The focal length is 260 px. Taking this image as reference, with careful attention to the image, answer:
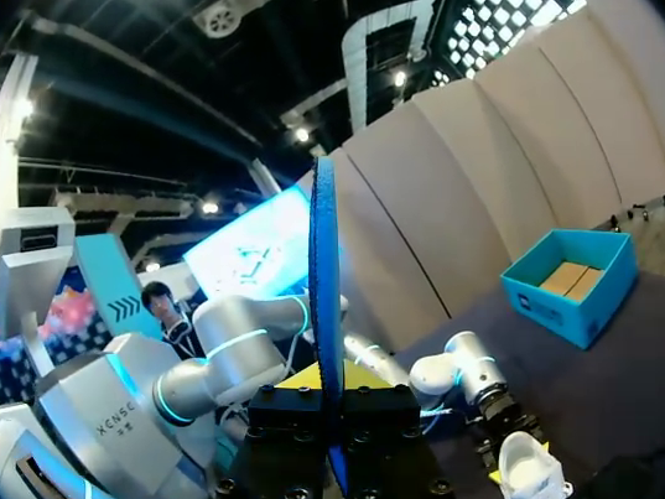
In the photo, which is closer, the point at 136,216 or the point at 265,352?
the point at 265,352

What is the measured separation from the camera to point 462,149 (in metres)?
1.671

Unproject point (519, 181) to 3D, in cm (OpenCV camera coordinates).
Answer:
(155.1, -59.6, 172.0)

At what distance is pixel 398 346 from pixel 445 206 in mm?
1285

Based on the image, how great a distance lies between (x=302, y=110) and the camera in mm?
4365

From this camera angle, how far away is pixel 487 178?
1682 mm

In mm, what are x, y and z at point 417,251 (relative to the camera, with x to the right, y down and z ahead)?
(658, 14, 1940)

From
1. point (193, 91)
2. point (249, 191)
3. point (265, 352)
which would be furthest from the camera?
point (249, 191)

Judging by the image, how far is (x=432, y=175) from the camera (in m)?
1.772

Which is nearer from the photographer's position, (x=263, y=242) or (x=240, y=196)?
(x=263, y=242)

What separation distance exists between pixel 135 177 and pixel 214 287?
2.820 meters

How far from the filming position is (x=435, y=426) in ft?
1.669

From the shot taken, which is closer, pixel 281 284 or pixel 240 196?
pixel 281 284

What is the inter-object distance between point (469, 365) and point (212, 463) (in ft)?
2.071

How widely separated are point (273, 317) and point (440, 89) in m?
2.080

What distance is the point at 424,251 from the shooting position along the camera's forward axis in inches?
75.58

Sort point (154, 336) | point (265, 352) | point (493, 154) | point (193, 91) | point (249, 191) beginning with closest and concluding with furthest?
point (265, 352) → point (493, 154) → point (154, 336) → point (193, 91) → point (249, 191)

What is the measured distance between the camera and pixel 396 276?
2.046m

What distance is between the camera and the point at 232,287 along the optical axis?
178.4 centimetres

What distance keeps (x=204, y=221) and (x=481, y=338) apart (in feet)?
16.862

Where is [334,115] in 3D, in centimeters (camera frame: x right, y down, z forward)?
(4.4, -276.5, 489.1)

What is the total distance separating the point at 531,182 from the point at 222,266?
2641mm

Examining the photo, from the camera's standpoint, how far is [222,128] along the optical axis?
141.21 inches
